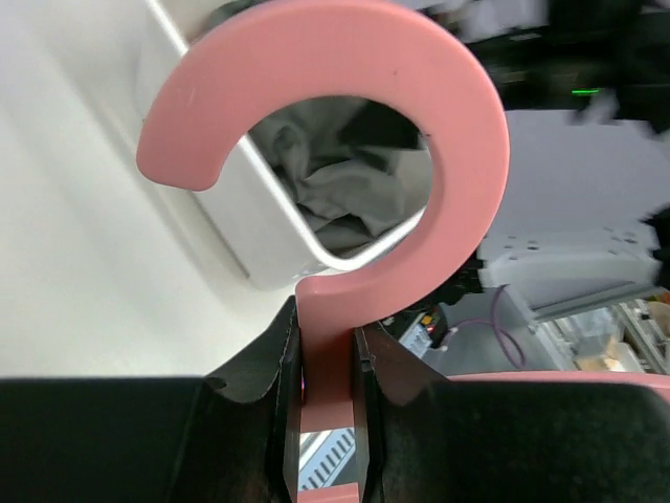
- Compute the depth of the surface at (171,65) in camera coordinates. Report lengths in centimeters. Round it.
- About 38 cm
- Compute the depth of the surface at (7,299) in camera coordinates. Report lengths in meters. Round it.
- About 0.36 m
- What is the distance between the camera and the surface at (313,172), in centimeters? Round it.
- About 46 cm
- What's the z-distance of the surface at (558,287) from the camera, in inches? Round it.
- About 33 in
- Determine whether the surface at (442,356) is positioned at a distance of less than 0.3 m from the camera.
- No
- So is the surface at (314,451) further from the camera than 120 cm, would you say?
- No
